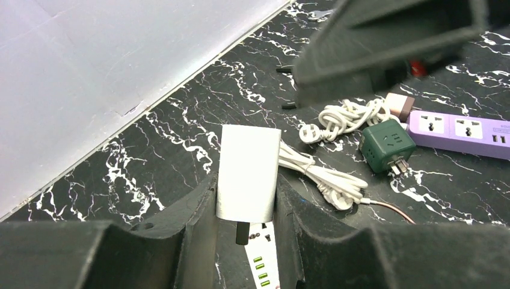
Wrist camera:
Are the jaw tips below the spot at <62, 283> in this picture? no
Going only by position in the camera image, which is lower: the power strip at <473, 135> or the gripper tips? the gripper tips
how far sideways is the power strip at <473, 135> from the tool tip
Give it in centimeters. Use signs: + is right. 34.0
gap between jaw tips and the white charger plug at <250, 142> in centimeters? 4.4
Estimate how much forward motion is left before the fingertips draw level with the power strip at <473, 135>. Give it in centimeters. 17.9
